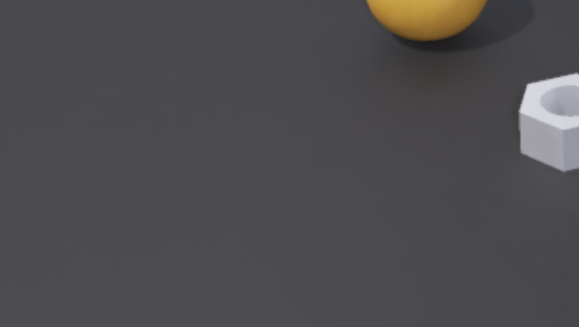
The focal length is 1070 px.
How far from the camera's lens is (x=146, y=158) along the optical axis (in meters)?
0.480

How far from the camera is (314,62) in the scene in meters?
0.531

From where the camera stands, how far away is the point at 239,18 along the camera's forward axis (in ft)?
1.915

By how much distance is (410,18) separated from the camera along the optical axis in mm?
504
